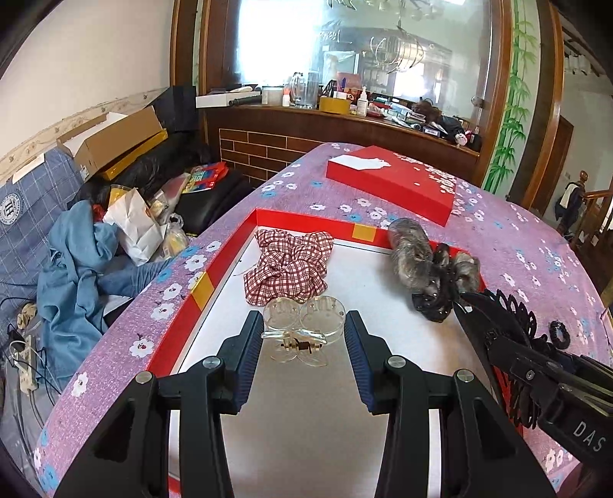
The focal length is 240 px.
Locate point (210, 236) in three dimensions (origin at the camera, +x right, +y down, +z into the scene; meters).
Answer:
(-0.109, -0.023, 0.259)

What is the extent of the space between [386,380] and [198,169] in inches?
41.86

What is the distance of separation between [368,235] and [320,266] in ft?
0.270

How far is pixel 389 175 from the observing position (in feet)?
1.238

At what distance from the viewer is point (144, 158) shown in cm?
66.6

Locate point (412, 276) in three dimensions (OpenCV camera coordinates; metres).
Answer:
(0.084, 0.016, 0.171)

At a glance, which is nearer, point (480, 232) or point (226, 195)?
point (480, 232)

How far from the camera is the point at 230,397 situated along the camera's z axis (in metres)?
0.066

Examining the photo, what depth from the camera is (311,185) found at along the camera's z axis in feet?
1.263

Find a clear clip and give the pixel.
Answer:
(302, 330)

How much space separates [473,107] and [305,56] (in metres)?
0.734

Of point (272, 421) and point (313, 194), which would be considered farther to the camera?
point (313, 194)

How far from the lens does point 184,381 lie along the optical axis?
0.208 feet

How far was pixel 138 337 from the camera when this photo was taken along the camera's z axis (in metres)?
0.148

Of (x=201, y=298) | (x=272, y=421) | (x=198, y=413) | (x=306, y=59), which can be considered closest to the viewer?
(x=198, y=413)

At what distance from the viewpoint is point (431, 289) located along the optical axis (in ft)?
0.548

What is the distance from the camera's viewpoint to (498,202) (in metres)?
0.491

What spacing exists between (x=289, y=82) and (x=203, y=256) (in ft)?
2.530
